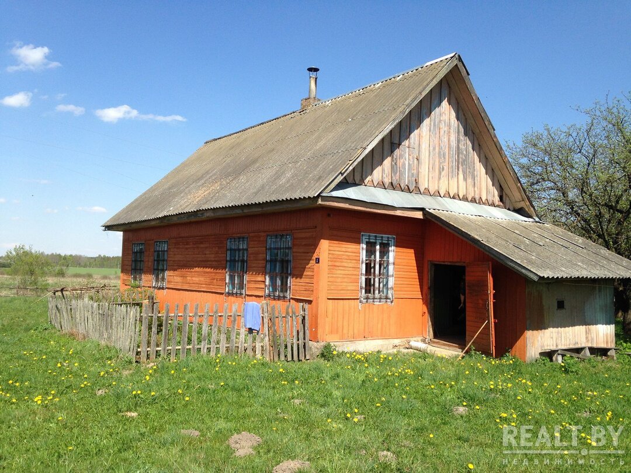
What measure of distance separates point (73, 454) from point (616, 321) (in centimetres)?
1979

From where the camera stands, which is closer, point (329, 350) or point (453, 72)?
point (329, 350)

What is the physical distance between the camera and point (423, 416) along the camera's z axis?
254 inches

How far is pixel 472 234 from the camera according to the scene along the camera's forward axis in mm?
10391

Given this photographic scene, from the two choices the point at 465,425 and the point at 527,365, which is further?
the point at 527,365

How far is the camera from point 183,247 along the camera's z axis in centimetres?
1598

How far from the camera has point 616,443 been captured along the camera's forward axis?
19.1 ft

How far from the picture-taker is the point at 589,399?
7.48 meters

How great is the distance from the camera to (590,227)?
16016 millimetres

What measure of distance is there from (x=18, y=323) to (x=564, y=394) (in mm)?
14136

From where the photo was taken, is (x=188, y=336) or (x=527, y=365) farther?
(x=188, y=336)

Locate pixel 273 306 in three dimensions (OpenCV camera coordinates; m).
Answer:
(-0.77, 1.27, 9.31)

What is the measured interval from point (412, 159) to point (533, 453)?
317 inches

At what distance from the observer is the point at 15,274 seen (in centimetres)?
3231

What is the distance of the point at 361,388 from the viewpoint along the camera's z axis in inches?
299

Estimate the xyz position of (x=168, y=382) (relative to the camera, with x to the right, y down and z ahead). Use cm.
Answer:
(-213, 212, 743)

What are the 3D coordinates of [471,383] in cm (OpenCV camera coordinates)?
(244, 230, 800)

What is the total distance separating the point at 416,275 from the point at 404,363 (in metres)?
3.20

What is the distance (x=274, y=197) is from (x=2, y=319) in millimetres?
10531

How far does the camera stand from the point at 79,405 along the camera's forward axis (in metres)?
6.56

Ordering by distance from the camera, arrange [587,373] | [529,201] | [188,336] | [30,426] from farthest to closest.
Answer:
[529,201], [188,336], [587,373], [30,426]

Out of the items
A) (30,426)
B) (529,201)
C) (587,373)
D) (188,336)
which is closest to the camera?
(30,426)

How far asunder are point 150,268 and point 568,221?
14.3 m
